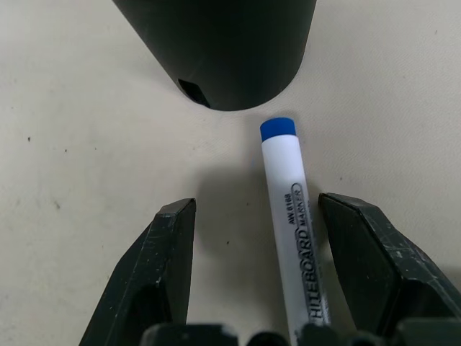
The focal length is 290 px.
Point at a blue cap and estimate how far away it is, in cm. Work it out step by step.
Position in the image: (277, 126)
Edges: (260, 131), (294, 124)
Apparent size = √((294 − 260)² + (131 − 124)²) = 35 px
Actual size ≈ 1.3 cm
Depth = focal length × actual size / apparent size = 290 × 1.3 / 35 = 10.8 cm
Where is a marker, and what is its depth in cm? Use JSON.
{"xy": [306, 304], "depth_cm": 8.8}
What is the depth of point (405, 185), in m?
0.102
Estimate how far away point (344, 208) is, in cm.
8.6
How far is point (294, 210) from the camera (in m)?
0.097
